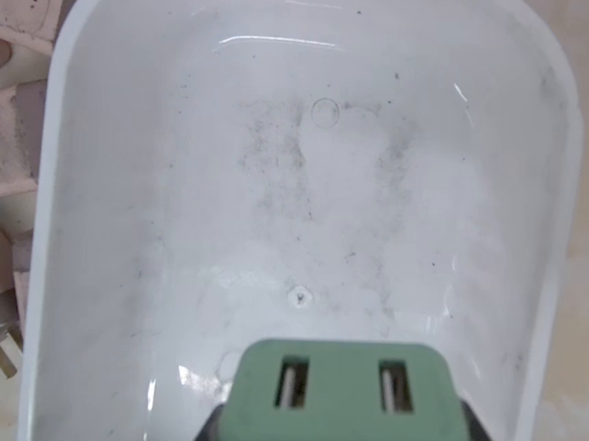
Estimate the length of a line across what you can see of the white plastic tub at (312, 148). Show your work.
True size: about 16.3 cm
Opposite edges: (34, 258), (555, 306)
Size in the image = sqrt((555 - 34)^2 + (306 - 258)^2) = 523 px
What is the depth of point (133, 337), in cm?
21.5
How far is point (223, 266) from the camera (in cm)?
21.2
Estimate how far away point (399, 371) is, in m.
0.087
